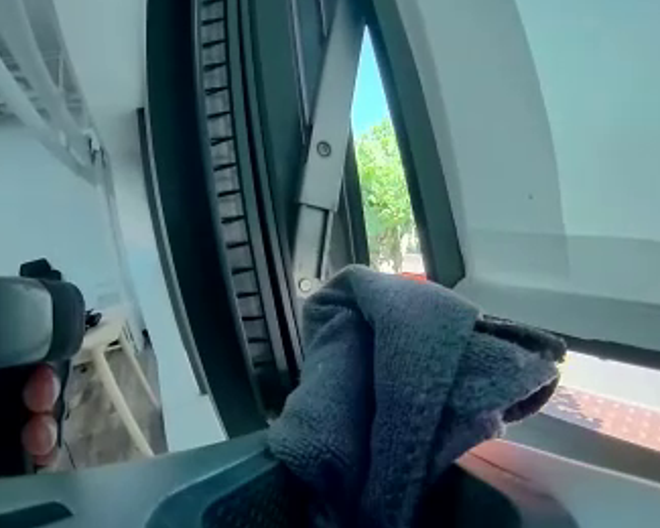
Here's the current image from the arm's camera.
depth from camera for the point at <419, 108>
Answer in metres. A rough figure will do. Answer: 0.22
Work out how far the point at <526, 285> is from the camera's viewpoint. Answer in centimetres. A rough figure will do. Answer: 22
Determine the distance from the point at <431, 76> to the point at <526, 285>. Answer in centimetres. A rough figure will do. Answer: 19
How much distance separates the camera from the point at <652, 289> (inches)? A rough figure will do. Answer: 5
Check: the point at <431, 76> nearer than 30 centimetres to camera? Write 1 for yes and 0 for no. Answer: 1
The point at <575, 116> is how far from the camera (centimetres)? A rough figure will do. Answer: 15
